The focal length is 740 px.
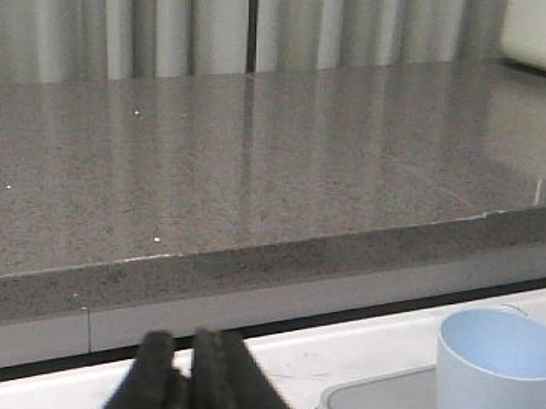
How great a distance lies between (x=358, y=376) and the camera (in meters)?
0.627

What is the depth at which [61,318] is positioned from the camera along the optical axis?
587 mm

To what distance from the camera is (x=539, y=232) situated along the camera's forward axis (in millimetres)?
750

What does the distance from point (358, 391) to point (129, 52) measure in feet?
2.632

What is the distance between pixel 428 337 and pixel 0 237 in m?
0.389

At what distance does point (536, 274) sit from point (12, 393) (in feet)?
1.722

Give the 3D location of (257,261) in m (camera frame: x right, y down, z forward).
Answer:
(-0.014, 0.049, 0.635)

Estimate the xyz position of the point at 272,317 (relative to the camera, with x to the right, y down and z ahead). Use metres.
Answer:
(-0.001, 0.102, 0.673)

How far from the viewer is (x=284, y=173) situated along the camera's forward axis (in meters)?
0.794

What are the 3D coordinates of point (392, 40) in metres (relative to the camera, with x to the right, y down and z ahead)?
(0.209, -0.292, 1.357)

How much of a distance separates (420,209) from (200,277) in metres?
0.229

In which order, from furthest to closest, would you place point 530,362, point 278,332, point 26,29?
point 26,29
point 278,332
point 530,362

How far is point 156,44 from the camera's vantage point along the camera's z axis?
1.209 m

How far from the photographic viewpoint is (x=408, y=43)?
4.616 ft

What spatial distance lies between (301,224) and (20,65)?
67.5 cm

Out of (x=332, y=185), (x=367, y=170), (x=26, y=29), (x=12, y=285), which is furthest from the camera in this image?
(x=26, y=29)

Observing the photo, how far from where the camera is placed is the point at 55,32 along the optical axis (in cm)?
111.8

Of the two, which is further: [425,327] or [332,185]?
[332,185]

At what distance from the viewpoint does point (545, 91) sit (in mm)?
1210

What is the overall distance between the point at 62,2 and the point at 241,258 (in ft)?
2.197

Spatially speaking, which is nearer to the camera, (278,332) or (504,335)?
(504,335)

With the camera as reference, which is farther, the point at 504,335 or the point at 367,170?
the point at 367,170

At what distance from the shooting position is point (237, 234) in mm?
645
